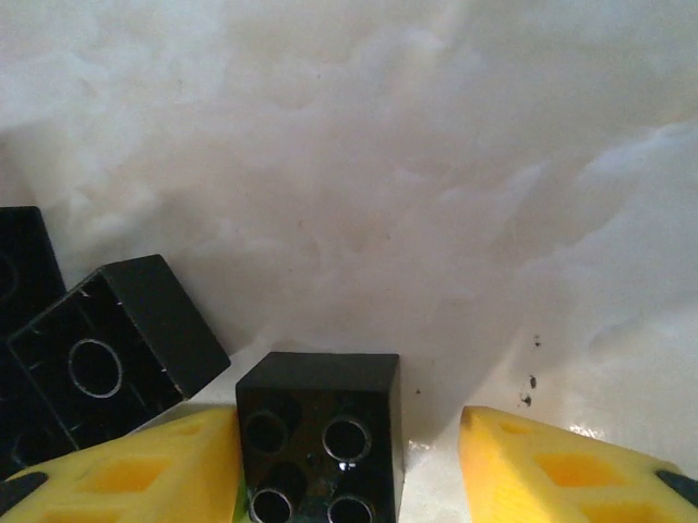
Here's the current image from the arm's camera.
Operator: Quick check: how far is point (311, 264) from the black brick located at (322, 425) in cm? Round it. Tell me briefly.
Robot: Measured point to point, point (311, 264) and the black brick located at (322, 425) are 4 cm apart.
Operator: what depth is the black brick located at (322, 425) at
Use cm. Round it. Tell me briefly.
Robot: In camera coordinates, the black brick located at (322, 425) has a depth of 8 cm.
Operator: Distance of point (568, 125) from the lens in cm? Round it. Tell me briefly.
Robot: In camera coordinates, point (568, 125) has a depth of 8 cm.
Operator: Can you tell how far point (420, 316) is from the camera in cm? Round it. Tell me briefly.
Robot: The estimated depth of point (420, 316) from the camera is 10 cm.
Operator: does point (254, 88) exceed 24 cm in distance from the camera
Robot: No
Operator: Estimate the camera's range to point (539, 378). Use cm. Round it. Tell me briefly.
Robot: Measured from the camera, point (539, 378) is 9 cm away.
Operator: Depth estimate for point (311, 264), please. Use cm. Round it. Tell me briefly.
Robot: Along the camera's viewing axis, point (311, 264) is 10 cm out.
